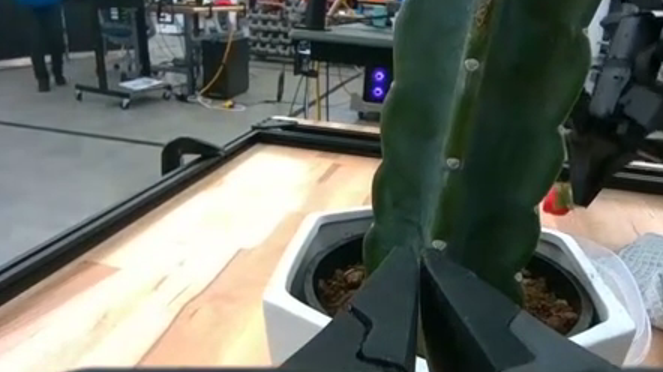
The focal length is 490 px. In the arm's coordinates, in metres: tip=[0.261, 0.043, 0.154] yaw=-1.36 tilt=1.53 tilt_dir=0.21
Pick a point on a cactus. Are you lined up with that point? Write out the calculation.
Cactus: pixel (489, 87)
Spot straight below the gripper: below the picture
Offset right in the picture: about 0.023 m
Offset up in the picture: about 0.054 m
Picture right, in the arm's axes = (cos(yaw), sin(yaw)) = (cos(-1.36), sin(-1.36)) = (0.209, -0.978)
Picture up, in the arm's axes = (-sin(yaw), cos(yaw)) = (0.978, 0.209)
Move = offset right * picture right + offset up * picture up = 0.023 * (0.209, -0.978) + 0.054 * (0.978, 0.209) = (0.058, -0.011) m
Goal = tip + move = (0.261, 0.043) + (0.058, -0.011) = (0.319, 0.032) m
Length of the move = sqrt(0.058^2 + (-0.011)^2) = 0.059 m
Lined up (within 0.02 m)? 0.059 >= 0.02, so no
